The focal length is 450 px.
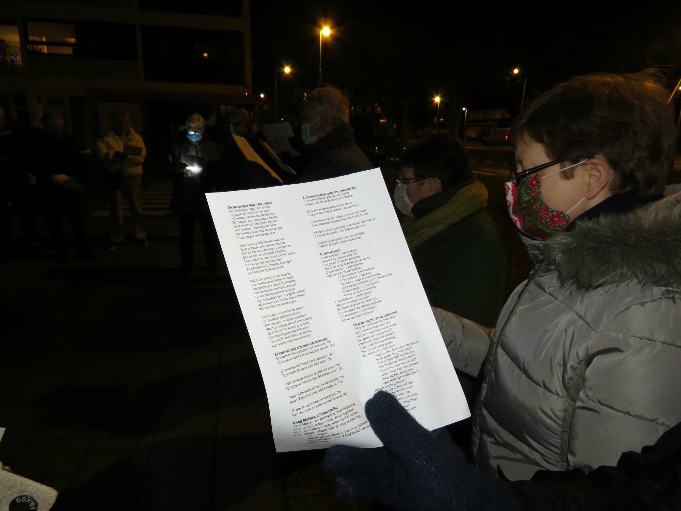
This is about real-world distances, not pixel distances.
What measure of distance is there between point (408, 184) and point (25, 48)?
90.1ft

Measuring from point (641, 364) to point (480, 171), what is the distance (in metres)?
23.0

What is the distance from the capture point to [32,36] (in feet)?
74.6

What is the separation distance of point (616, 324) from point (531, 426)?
0.31m

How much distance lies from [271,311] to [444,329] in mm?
759

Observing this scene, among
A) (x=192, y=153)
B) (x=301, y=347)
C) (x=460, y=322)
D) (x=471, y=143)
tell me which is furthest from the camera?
(x=471, y=143)

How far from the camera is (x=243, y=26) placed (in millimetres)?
23797

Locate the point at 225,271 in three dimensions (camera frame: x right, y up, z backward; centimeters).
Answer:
(-163, -22, -632)

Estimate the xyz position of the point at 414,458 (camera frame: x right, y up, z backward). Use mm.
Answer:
(138, -378, -833)

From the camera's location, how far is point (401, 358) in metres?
0.95

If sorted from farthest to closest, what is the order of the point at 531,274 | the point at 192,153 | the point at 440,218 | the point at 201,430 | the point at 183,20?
the point at 183,20 → the point at 192,153 → the point at 201,430 → the point at 440,218 → the point at 531,274

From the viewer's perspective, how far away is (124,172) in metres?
6.86

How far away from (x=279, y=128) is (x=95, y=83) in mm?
23131

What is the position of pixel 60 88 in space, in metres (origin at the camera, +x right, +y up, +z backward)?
(-14.46, 8.63, -23.03)

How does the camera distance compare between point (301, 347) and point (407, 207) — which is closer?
point (301, 347)

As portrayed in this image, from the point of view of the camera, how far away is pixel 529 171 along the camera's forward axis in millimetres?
1334

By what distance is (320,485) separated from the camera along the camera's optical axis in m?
2.65

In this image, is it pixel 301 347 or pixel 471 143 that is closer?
pixel 301 347

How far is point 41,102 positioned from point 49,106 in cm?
39

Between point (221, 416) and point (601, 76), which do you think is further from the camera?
point (221, 416)

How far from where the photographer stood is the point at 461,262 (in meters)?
2.09

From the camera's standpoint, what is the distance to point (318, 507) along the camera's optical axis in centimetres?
249

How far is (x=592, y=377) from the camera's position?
3.03 ft
